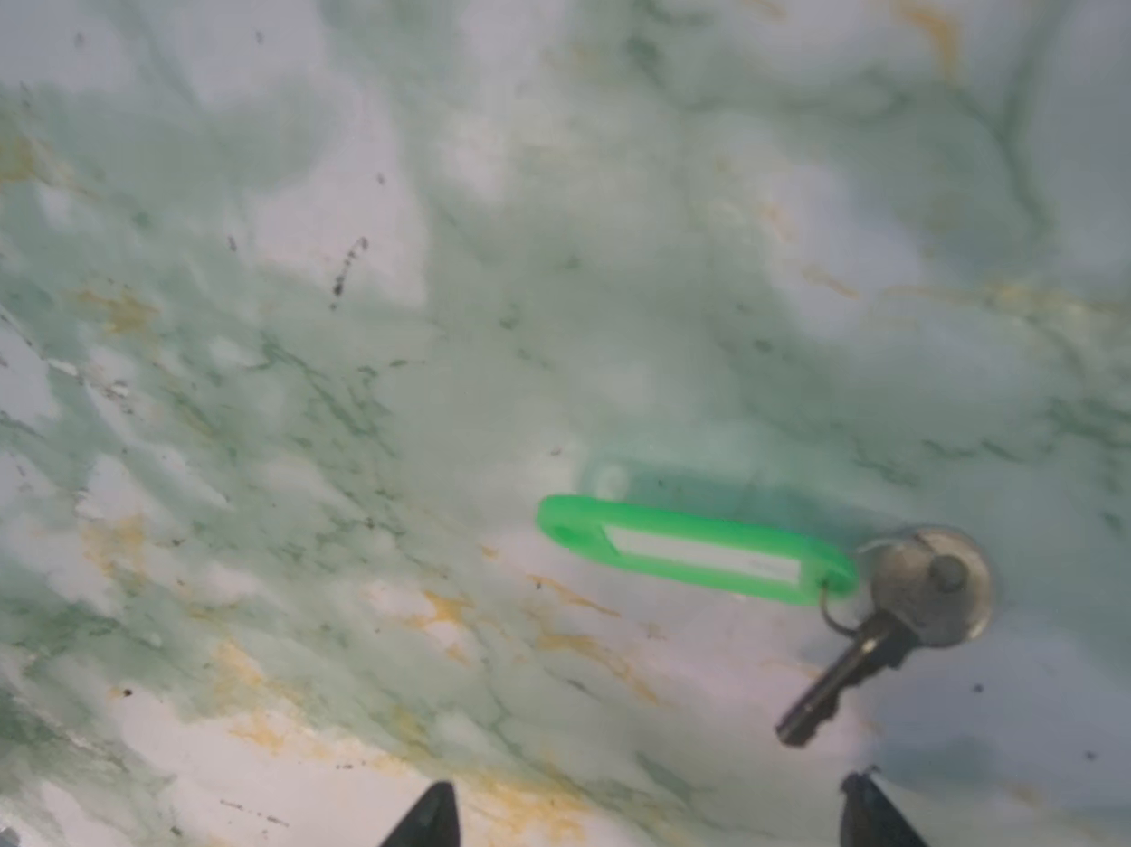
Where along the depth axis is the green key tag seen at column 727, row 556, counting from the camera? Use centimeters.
approx. 9.1 centimeters

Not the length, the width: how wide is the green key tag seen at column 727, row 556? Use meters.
approx. 0.010 meters

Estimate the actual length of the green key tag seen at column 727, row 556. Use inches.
approx. 2.0 inches

